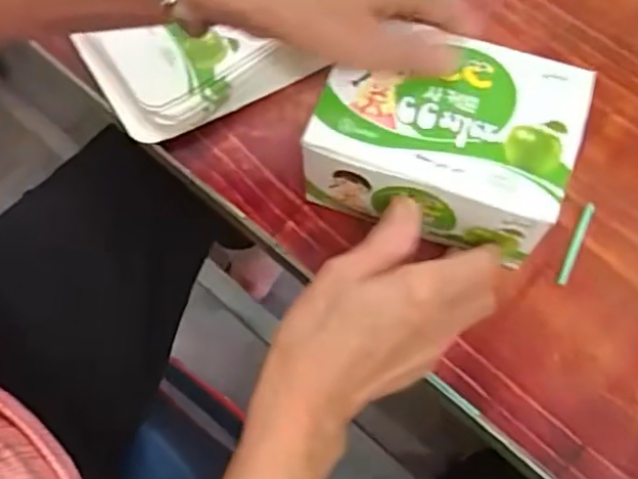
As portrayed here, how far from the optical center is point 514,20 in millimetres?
483

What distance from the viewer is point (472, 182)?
1.151 ft

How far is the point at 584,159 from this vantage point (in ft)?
1.41

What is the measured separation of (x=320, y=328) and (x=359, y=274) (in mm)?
35

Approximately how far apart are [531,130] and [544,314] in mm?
115

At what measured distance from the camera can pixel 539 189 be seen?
0.34m

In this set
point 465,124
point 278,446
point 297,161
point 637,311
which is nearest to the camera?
point 278,446

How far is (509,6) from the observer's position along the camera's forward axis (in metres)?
0.49

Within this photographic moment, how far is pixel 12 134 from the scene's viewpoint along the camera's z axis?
1.19 meters

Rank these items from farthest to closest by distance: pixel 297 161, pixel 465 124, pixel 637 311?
pixel 297 161, pixel 637 311, pixel 465 124

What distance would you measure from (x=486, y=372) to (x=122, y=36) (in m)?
0.32

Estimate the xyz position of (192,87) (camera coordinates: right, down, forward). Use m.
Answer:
(-0.084, -0.101, 0.433)

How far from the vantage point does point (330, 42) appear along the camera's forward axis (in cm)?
33.9

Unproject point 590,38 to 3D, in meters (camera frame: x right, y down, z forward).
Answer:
(0.198, -0.147, 0.477)

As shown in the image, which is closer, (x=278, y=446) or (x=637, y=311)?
(x=278, y=446)

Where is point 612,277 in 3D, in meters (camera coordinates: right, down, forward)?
(0.184, 0.024, 0.408)

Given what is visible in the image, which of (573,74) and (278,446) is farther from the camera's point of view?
(573,74)

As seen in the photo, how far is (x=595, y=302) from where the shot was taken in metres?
0.40

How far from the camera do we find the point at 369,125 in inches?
14.19

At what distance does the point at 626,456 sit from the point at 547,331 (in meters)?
0.08

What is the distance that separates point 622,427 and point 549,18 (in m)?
0.29

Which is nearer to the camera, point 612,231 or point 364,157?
point 364,157

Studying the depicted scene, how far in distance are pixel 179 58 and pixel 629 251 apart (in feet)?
1.05
